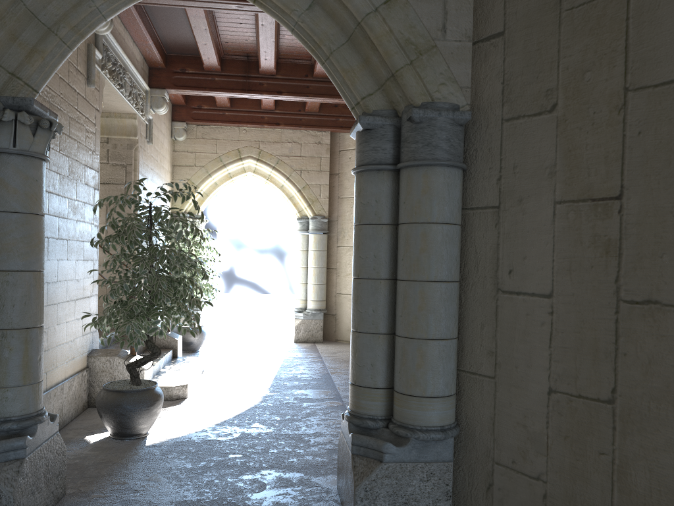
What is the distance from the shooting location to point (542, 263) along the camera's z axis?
2147 millimetres

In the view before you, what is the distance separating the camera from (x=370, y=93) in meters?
2.46

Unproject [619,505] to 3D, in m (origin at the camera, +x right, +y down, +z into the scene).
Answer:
(0.92, 0.73, 1.90)

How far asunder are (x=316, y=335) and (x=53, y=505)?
5.63 metres

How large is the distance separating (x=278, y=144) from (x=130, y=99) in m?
2.85

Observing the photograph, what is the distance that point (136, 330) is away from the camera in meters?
3.50

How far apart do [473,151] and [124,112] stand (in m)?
4.37

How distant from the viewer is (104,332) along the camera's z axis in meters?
3.74

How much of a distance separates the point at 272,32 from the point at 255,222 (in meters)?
4.89

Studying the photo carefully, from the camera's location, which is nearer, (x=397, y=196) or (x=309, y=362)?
(x=397, y=196)

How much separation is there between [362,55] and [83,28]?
1.14 meters

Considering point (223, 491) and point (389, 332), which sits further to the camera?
point (223, 491)

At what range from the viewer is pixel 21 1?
2206mm

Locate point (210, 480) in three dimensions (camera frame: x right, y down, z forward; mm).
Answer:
(-640, 1017, 2961)

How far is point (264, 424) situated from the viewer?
400 cm

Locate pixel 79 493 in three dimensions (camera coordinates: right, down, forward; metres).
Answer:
(-1.21, 1.01, 2.76)

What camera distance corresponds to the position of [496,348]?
7.60ft

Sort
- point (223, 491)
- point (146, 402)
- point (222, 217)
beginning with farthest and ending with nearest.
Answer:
point (222, 217), point (146, 402), point (223, 491)

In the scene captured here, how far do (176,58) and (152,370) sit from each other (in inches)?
137

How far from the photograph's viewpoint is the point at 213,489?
9.35 feet

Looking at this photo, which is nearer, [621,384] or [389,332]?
[621,384]

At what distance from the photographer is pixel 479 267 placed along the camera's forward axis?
2392mm

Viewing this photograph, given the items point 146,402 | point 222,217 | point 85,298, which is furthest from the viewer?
point 222,217
